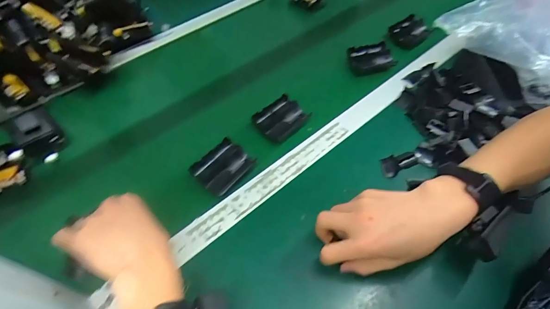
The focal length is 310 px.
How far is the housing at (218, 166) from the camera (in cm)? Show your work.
Endpoints: (201, 184), (241, 147)
Physical size ≈ 8.3 cm
Apparent size = √((241 − 201)² + (184 − 147)²) = 54 px
Depth = focal length × physical size ÷ apparent size = 310 × 8.3 ÷ 54 = 47.6 cm
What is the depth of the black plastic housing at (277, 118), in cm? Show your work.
Endpoints: (260, 132), (297, 102)
Physical size ≈ 8.1 cm
Apparent size = √((297 − 260)² + (132 − 102)²) = 48 px
Depth = focal length × physical size ÷ apparent size = 310 × 8.1 ÷ 48 = 52.3 cm
